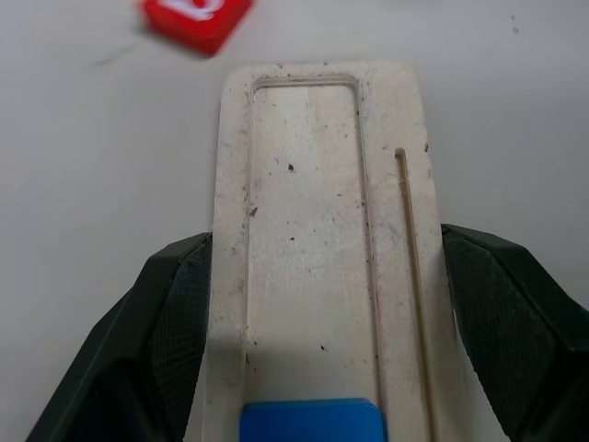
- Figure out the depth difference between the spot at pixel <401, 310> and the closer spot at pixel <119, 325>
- The extra depth of the spot at pixel <401, 310> over the spot at pixel <119, 325> is 30 mm.
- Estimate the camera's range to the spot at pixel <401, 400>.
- From the look of it, the spot at pixel <401, 400> is 85 mm from the camera.
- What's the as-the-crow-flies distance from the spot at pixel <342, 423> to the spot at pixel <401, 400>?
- The spot at pixel <401, 400> lies at a distance from the spot at pixel <342, 423> of about 15 mm.
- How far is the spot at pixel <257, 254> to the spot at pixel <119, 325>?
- From the spot at pixel <257, 254> to the spot at pixel <119, 325> it is 44 mm.
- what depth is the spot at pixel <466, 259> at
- Relative to the camera, the spot at pixel <466, 259> sits at a depth of 85 mm.
